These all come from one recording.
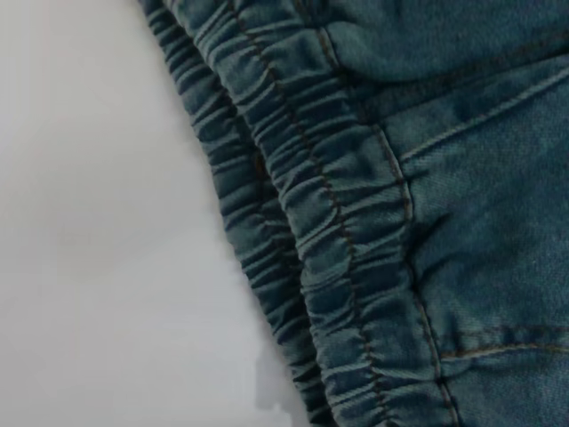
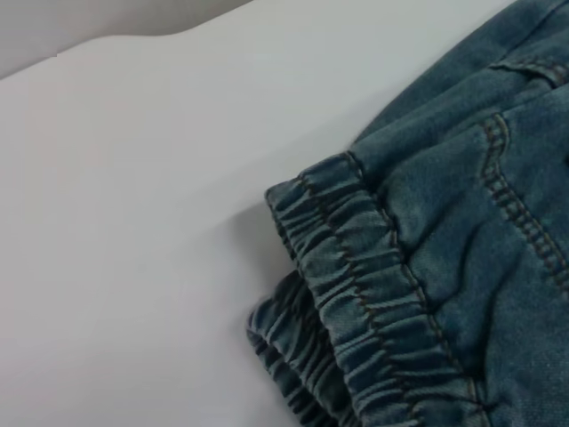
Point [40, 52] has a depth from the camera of 30.2 cm.
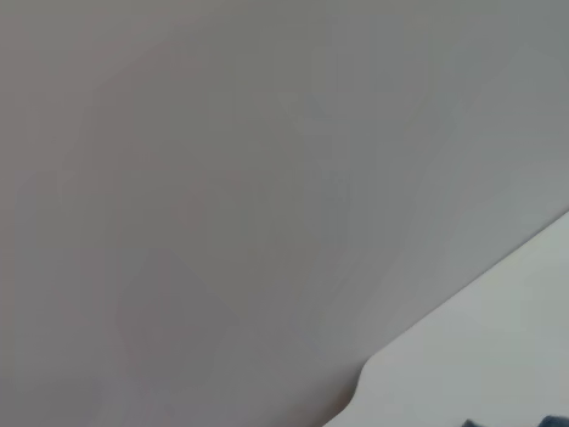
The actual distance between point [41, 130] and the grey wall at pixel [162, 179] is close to 7.5 cm.
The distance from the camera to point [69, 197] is 36.1 cm.
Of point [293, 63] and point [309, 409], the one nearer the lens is point [293, 63].
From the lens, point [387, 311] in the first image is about 18.5 cm away.
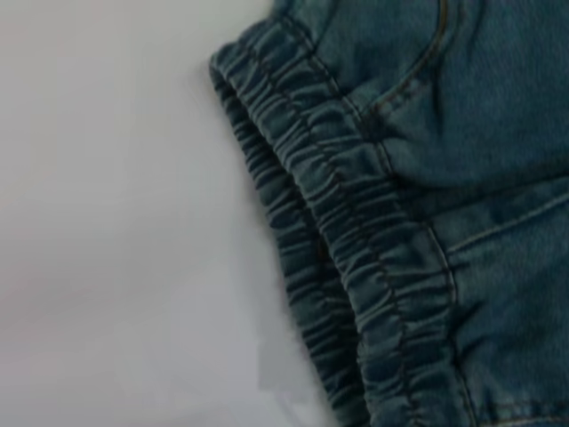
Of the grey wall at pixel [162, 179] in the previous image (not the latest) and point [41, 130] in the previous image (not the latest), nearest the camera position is point [41, 130] in the previous image (not the latest).
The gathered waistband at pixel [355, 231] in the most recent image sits 22.2 cm from the camera.
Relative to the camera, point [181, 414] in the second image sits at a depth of 21.1 cm.
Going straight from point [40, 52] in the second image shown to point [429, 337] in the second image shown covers 25.3 cm.
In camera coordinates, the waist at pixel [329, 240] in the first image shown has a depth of 17.9 cm.
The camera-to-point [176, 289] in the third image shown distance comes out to 43.1 cm.
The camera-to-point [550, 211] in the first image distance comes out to 18.2 cm.
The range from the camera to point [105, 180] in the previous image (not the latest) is 37.0 cm.
